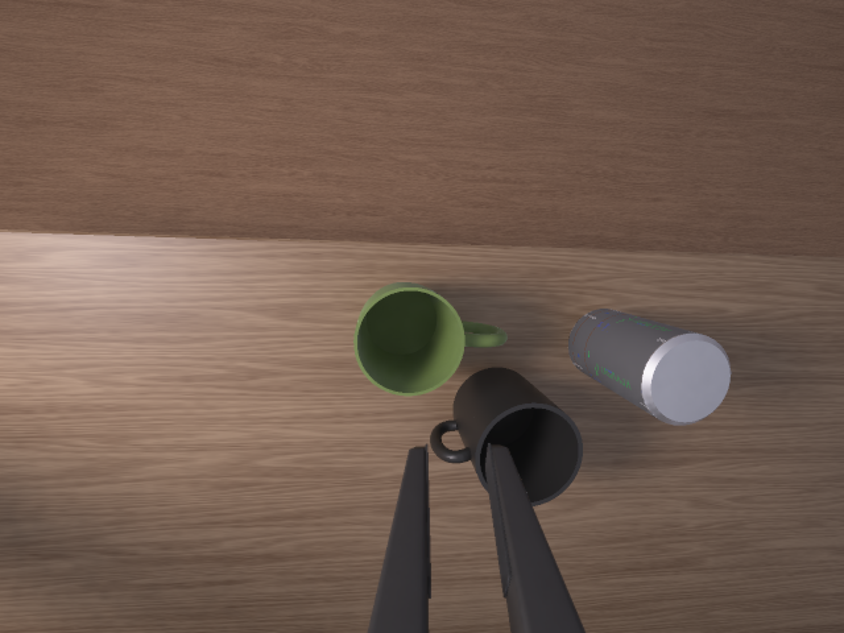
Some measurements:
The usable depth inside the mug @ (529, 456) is 4 inches.
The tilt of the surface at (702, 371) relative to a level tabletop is 0°.
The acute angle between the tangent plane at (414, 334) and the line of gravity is 90°.
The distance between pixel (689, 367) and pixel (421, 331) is 8 inches.
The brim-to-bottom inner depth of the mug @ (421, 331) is 3 inches.
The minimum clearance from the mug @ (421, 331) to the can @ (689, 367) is 3 inches.
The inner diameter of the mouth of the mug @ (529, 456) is 3 inches.
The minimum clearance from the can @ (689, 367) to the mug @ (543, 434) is 2 inches.
